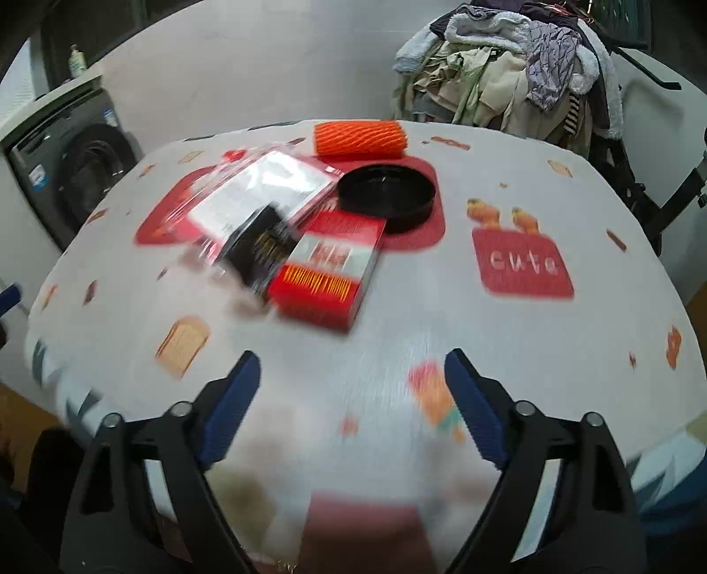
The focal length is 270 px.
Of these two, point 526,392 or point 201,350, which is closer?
point 526,392

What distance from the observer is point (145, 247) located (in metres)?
0.256

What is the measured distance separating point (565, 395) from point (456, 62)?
772 mm

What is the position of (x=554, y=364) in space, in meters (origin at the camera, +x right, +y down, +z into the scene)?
(0.140, 0.057, 0.146)

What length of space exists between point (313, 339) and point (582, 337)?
206mm

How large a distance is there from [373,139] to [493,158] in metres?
0.175

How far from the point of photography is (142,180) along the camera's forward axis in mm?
384

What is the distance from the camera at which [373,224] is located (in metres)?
0.206

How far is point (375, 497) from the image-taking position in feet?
0.371

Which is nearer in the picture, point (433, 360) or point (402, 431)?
point (402, 431)

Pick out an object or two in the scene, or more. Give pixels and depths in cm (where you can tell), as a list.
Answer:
- red box (329,272): 17.8 cm
- shallow black lid (389,194): 25.9 cm
- washing machine (74,172)
- bottle (75,60)
- dark wrapper (261,247): 18.6 cm
- orange foam net (360,139)

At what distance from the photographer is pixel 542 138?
530 millimetres

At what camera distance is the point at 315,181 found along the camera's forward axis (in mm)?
264

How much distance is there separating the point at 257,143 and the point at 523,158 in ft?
1.421

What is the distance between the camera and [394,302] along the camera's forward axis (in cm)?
18.9

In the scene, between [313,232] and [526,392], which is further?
[313,232]

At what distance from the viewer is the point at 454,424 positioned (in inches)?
5.28

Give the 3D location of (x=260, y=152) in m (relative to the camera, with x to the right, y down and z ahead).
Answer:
(-0.108, -0.151, 0.277)
